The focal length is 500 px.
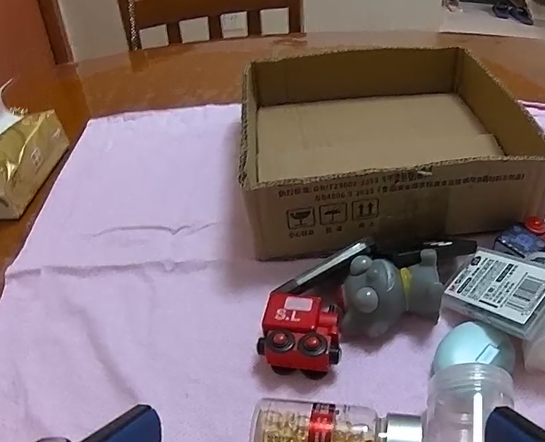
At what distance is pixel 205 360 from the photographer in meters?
0.33

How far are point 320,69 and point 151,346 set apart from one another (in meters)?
0.35

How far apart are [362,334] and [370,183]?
0.349ft

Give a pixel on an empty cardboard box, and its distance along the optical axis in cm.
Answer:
(397, 205), 36.4 cm

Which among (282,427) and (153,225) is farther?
(153,225)

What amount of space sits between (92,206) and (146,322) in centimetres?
17.4

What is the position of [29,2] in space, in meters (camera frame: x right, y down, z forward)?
(-1.109, -1.022, 1.919)

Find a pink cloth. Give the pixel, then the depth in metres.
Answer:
(130,272), 0.404 metres

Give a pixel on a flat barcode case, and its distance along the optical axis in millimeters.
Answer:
(507, 288), 301 millimeters

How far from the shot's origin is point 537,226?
36.0 centimetres

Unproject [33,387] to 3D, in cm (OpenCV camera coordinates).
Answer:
(-18.1, 11.7, 32.6)

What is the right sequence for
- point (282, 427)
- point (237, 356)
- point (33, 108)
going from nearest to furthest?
1. point (282, 427)
2. point (237, 356)
3. point (33, 108)

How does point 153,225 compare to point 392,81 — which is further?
point 392,81

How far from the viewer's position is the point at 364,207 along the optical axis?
36.3 cm

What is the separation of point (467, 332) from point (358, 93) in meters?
0.34

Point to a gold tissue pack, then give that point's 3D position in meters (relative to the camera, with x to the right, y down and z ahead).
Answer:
[3, 165], at (-0.285, -0.067, 0.471)

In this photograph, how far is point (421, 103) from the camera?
54.8cm

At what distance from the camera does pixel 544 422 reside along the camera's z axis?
0.26m

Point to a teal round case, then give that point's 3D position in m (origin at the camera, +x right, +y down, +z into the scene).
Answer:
(474,348), at (0.128, 0.079, 0.290)

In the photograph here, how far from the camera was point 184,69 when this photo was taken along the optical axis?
70.9cm

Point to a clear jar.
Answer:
[464,438]

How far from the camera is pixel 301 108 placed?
21.80 inches

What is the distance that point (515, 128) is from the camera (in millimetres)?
418
